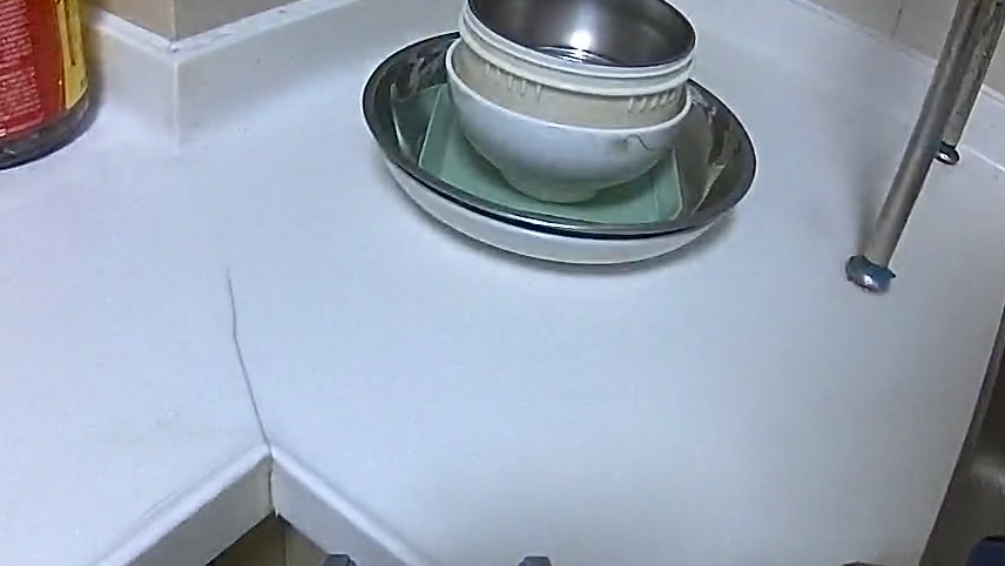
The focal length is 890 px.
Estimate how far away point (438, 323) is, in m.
0.40
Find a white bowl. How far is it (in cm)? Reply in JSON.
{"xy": [555, 161], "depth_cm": 40.6}
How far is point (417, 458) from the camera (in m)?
0.34
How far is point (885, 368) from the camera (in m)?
0.42
